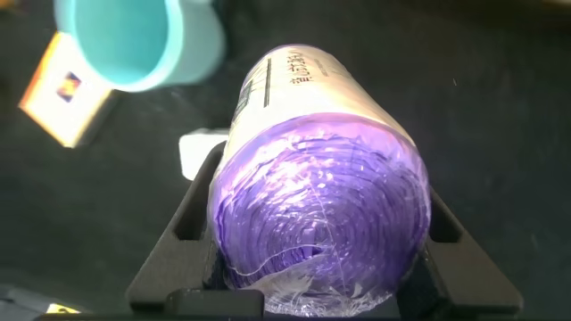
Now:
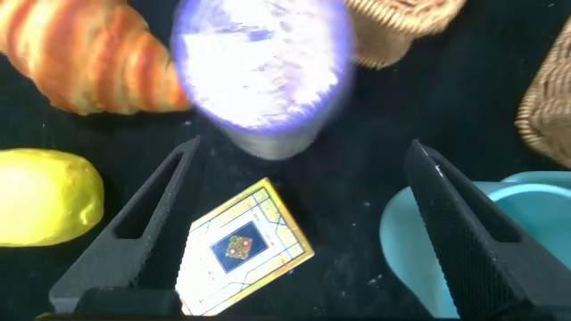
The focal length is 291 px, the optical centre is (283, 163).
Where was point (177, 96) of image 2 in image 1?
out of view
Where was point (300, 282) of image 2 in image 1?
[131, 107]
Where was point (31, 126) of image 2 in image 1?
out of view
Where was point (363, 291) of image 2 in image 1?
[172, 102]
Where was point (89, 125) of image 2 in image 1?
out of view
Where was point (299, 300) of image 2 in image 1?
[135, 119]
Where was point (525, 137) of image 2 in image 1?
out of view
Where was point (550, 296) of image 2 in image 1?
on the gripper
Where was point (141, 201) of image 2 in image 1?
on the gripper
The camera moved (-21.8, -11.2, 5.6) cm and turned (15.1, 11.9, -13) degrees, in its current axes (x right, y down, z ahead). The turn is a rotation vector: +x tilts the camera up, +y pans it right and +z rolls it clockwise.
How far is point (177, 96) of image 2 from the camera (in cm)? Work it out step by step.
Same point in image 1: out of view, so can't triangulate
Depth by eye ≈ 19.3 cm
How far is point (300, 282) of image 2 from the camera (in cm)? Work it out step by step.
Same point in image 1: (131, 107)
Lens distortion: small
With the camera's turn undone = (131, 107) rotated by (-15.1, -11.9, 13) degrees = (61, 138)
Parallax in x = 61 − 300 = -239 px
Pixels from centre = 61 − 283 = -222 px
Depth = (focal length × move right − pixels from centre × move ahead) / parallax = (291 × (-21.8) − (-222) × 5.6) / (-239) = (-6343.8 − (-1243.2)) / (-239) = -5100.6 / (-239) = 21.3 cm
